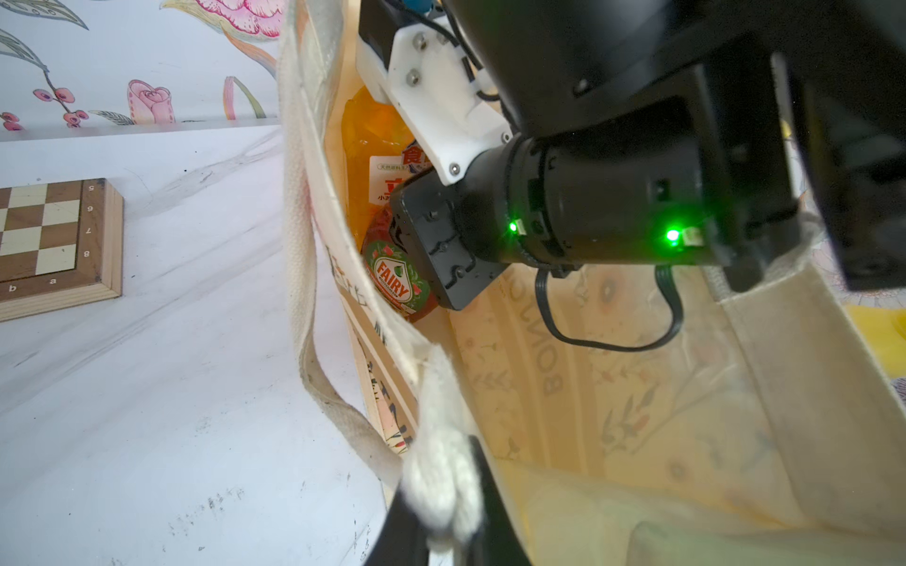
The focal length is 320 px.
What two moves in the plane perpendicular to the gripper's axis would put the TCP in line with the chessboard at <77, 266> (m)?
0.340 left, 0.036 down

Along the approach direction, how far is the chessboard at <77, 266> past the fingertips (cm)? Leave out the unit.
20.0

